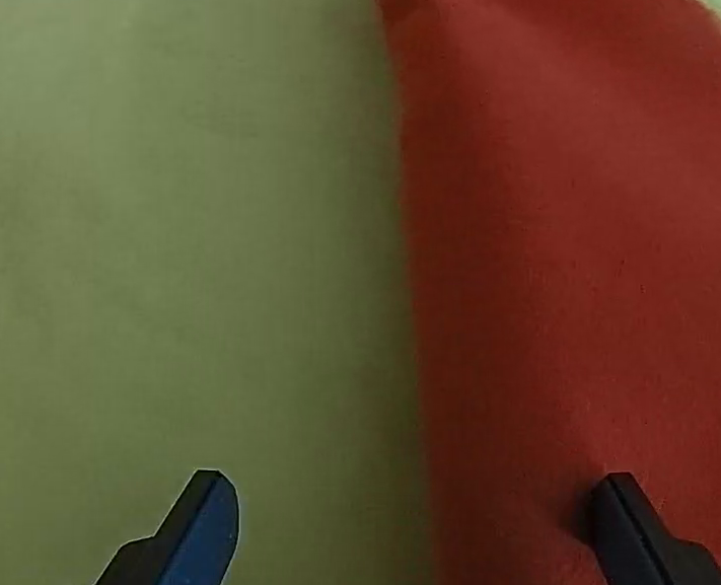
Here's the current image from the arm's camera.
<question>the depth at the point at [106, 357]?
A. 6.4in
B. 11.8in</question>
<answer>A</answer>
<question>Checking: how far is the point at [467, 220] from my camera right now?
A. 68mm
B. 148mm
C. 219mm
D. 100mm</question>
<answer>B</answer>
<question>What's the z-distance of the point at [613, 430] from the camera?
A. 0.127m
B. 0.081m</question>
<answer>A</answer>
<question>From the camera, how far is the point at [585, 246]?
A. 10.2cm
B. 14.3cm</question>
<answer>B</answer>
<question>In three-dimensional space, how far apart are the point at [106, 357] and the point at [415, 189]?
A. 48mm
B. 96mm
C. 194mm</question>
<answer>B</answer>
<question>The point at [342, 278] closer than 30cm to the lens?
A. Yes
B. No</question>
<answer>A</answer>
